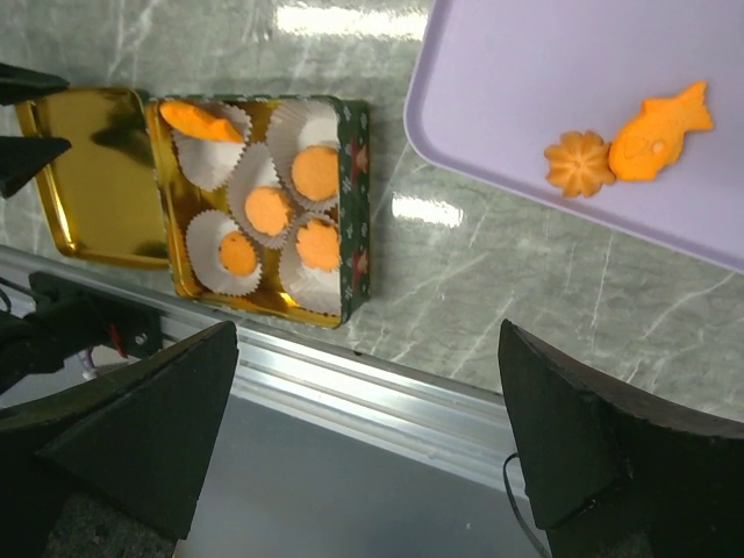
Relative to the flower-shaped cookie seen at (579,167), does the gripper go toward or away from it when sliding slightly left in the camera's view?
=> away from
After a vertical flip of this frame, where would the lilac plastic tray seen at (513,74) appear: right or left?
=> right
